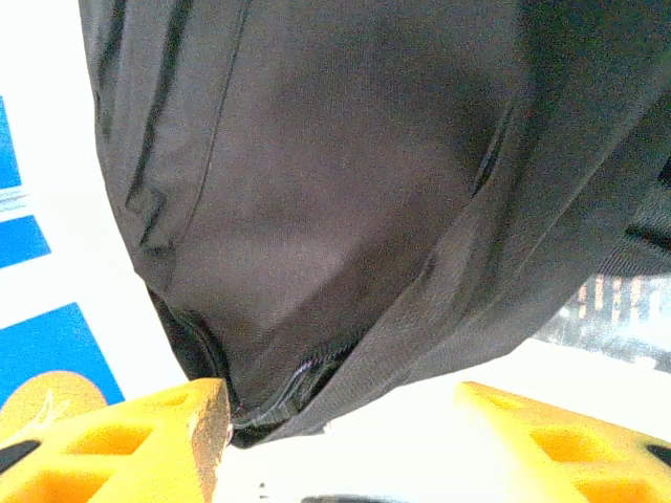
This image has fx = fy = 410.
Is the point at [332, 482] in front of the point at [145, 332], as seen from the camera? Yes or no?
Yes.
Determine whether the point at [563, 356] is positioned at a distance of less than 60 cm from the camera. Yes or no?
Yes.
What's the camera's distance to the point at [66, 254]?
About 82.4 cm.
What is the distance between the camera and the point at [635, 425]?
About 22.4 cm.
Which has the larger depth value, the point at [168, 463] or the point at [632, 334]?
The point at [632, 334].
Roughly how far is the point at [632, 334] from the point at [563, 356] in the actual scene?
About 4.2 cm.
